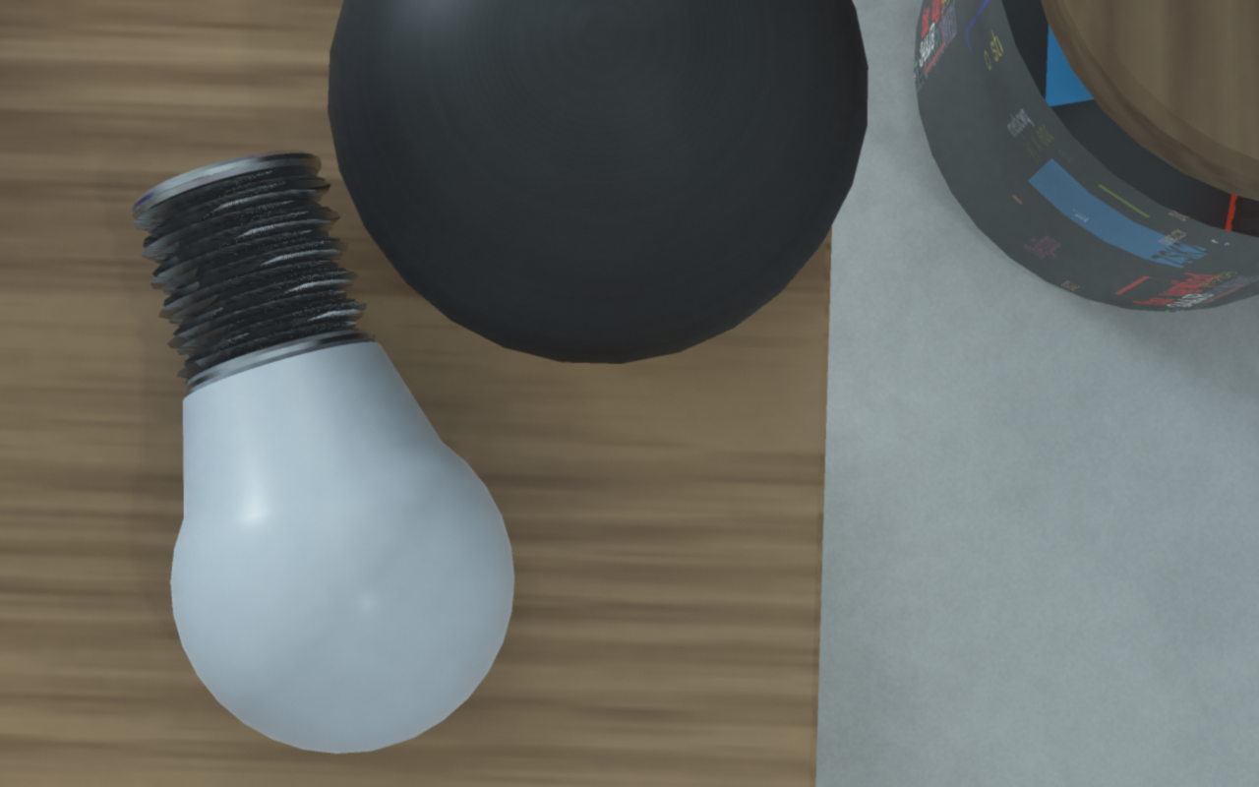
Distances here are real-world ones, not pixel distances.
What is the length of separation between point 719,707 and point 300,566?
0.070 m

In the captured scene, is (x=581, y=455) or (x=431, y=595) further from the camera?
(x=581, y=455)

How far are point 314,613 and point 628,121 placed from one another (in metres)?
0.069

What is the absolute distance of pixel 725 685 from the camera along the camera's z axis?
0.322 m

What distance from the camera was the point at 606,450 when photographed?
325mm

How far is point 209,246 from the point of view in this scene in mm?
294

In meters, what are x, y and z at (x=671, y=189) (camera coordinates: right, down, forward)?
(0.005, -0.023, 0.266)

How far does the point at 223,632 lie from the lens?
0.932ft

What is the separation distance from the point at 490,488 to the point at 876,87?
126 mm

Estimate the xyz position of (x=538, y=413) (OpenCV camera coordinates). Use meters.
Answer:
(-0.012, 0.003, 0.325)

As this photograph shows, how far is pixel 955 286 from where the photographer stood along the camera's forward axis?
409 mm

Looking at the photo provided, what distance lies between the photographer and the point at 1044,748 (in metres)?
0.403

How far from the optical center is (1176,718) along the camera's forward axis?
15.88 inches

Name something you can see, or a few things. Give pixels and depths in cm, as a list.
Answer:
- ball [598,159]: 26.4 cm

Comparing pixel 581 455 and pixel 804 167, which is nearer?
pixel 804 167

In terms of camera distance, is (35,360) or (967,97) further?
(967,97)

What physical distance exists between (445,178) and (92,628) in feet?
0.304

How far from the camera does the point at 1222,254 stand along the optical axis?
339mm
